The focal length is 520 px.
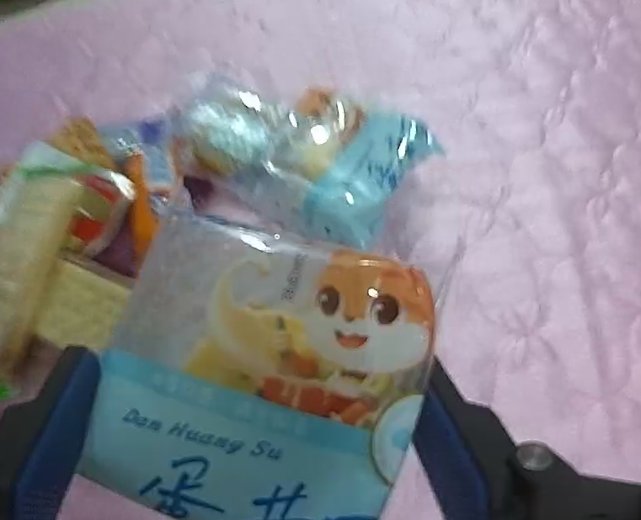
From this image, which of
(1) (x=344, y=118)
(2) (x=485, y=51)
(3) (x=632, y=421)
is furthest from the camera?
(2) (x=485, y=51)

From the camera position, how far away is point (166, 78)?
343mm

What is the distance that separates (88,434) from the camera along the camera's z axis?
0.299 feet

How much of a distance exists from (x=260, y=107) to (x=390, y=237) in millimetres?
103

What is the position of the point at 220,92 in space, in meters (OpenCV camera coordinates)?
(-0.057, -0.097, 0.284)

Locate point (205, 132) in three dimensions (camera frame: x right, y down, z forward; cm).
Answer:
(-6.2, -6.9, 26.9)

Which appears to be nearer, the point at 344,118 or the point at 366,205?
the point at 366,205

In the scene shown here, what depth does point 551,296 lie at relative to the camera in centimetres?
22.5

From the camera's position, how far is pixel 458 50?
0.329 metres

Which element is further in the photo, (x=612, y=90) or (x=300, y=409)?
(x=612, y=90)

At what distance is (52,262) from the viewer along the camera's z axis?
0.227 meters

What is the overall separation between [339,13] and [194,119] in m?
0.170

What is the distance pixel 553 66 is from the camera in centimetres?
31.3

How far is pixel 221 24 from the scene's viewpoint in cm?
37.3

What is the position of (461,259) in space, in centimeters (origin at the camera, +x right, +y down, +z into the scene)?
(6.7, 0.0, 24.1)

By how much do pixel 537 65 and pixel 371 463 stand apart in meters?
0.314

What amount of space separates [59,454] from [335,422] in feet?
0.163

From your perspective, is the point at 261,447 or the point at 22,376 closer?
the point at 261,447

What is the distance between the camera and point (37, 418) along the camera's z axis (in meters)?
0.077

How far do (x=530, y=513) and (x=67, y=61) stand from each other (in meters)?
0.442

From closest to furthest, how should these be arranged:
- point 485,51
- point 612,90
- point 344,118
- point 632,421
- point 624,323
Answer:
point 632,421 < point 624,323 < point 344,118 < point 612,90 < point 485,51

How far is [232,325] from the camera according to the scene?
0.317 feet

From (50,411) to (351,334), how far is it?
56 millimetres
